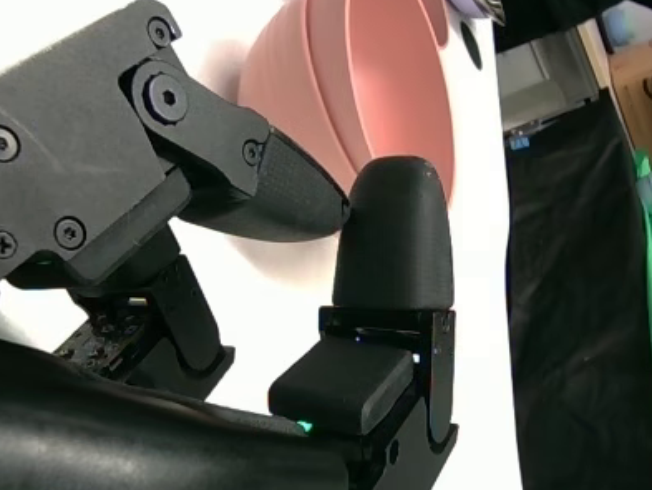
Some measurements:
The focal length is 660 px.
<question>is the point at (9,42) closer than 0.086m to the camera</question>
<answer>no</answer>
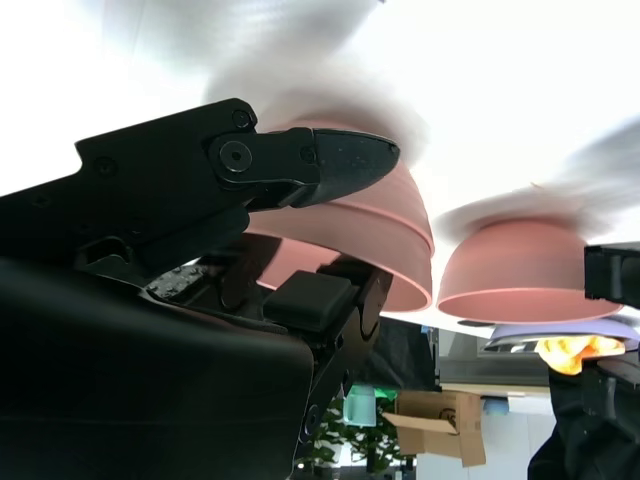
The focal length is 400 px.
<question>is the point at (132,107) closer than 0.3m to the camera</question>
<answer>yes</answer>
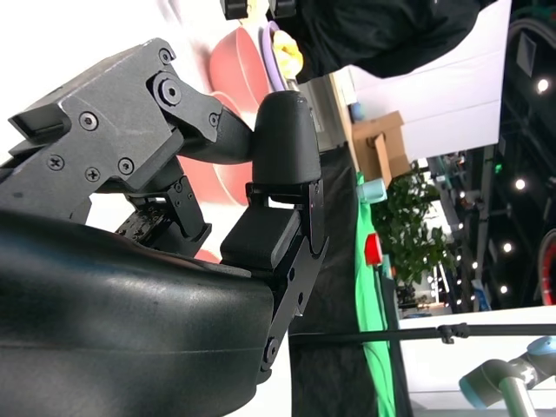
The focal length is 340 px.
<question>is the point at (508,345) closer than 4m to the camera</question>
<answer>yes</answer>
